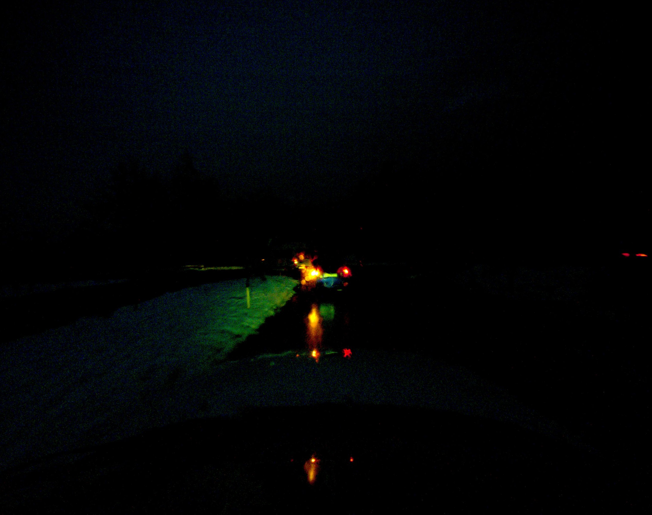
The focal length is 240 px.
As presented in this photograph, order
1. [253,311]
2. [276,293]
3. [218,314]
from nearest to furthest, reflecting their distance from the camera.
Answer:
[218,314] < [253,311] < [276,293]

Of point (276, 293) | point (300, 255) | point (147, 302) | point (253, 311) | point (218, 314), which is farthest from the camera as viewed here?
point (300, 255)

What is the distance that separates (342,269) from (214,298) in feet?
15.2

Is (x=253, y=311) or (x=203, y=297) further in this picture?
(x=203, y=297)

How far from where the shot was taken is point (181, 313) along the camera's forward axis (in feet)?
19.3

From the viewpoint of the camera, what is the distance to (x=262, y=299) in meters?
7.90

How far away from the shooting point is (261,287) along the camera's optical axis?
10560 millimetres

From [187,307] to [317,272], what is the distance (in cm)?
462

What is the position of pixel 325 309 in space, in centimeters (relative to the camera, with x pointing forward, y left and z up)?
(944, 18, -203)

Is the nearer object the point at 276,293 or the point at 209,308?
the point at 209,308

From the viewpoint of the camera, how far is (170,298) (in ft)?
26.4

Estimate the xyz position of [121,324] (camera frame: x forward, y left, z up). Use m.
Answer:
(4.92, 4.21, -1.35)

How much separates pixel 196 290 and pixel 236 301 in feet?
10.7

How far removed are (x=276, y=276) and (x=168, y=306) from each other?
399 inches

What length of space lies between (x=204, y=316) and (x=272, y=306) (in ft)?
6.52

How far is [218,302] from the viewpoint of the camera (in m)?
7.35

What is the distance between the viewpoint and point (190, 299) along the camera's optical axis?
24.8 feet

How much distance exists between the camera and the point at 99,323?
5.08 meters

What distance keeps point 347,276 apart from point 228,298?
14.5 feet

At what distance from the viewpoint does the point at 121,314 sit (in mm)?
5755

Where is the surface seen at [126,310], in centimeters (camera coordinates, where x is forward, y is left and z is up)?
(633, 531, -139)

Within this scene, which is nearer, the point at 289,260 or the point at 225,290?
the point at 225,290

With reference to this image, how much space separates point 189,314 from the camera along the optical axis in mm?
5728
